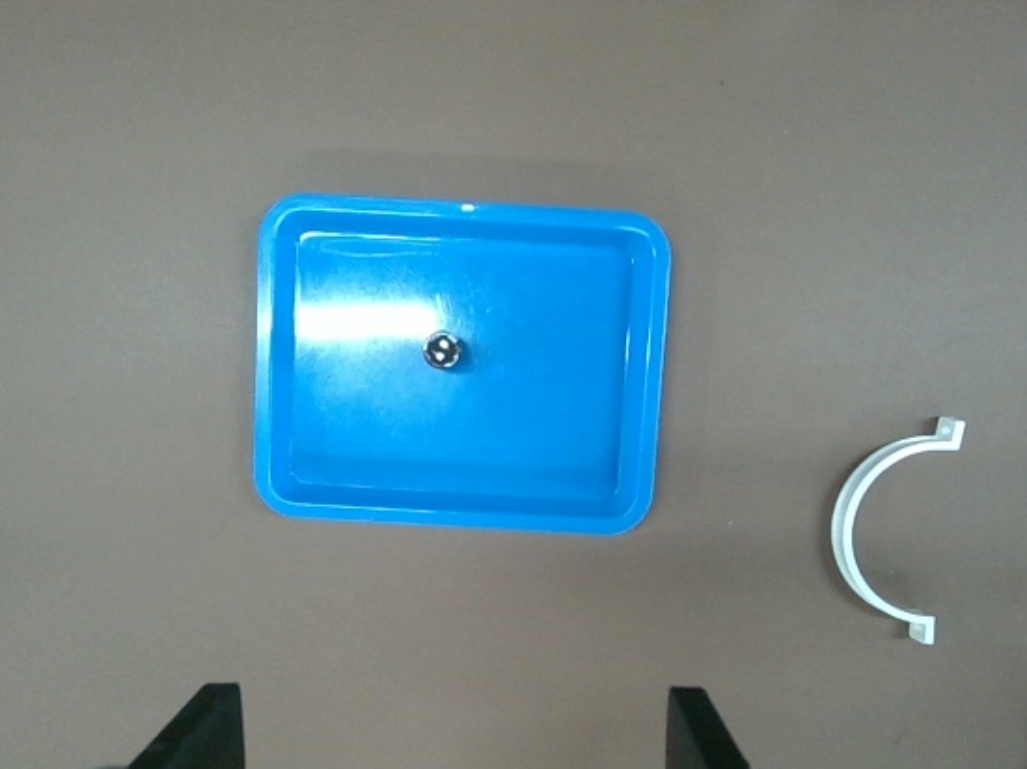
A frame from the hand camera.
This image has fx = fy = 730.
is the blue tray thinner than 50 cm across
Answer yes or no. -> Yes
